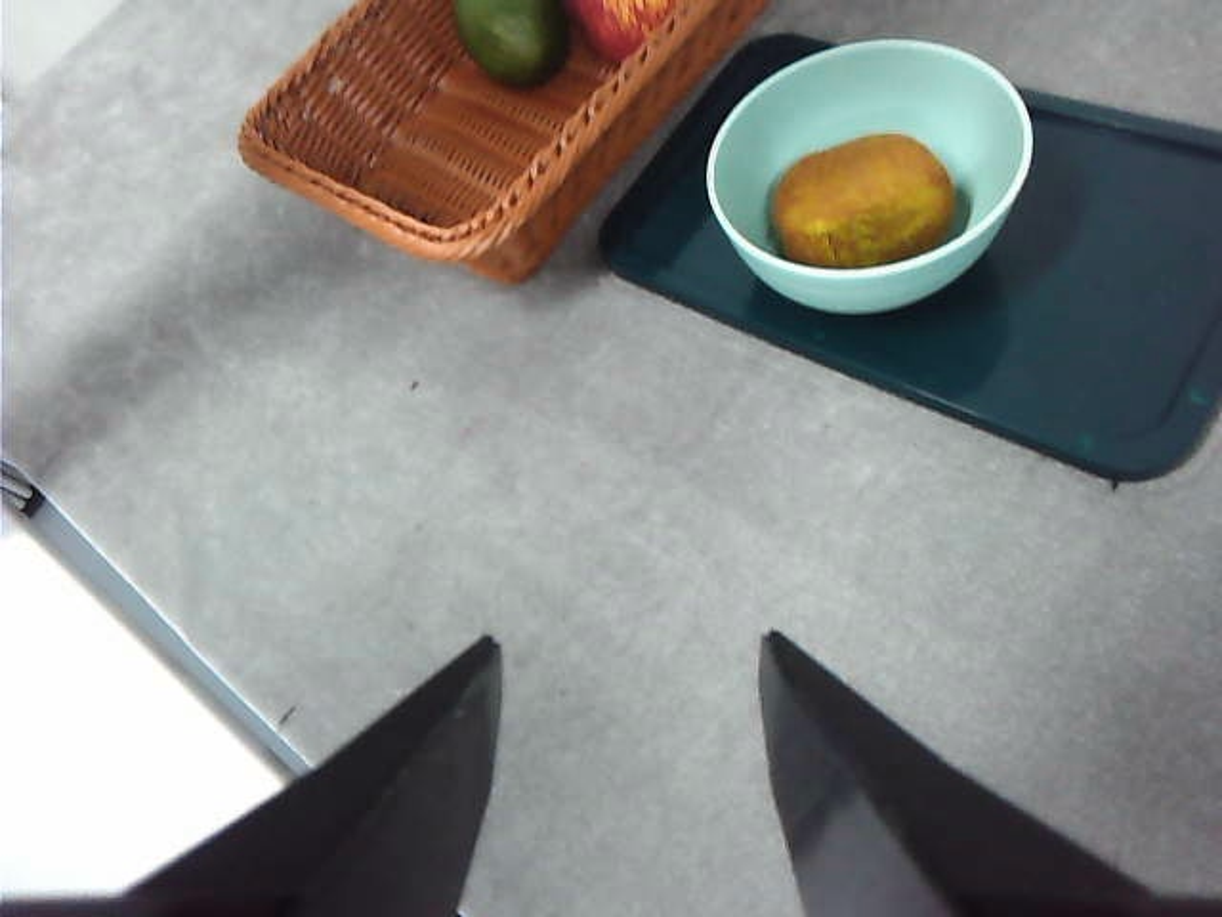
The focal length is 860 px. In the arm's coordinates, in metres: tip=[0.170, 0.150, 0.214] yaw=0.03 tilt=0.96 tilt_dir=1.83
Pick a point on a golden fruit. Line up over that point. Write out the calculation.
Golden fruit: pixel (863, 201)
Where the gripper would land: (809, 845)
Gap right in the picture ≈ 0.052 m
Gap up in the picture ≈ 0.222 m
Picture right, in the arm's axes = (cos(yaw), sin(yaw)) = (cos(0.03), sin(0.03)) = (1.000, 0.030)
Picture up, in the arm's axes = (-sin(yaw), cos(yaw)) = (-0.030, 1.000)
Move = gap right · picture right + gap up · picture up = 0.052 · (1.000, 0.030) + 0.222 · (-0.030, 1.000) = (0.045, 0.224) m
Goal = tip + move = (0.170, 0.150) + (0.045, 0.224) = (0.215, 0.374) m
Distance to move = √(0.045² + 0.224²) = 0.228 m
Lined up before the move (within 0.02 m)? 0.228 ≥ 0.02, so no
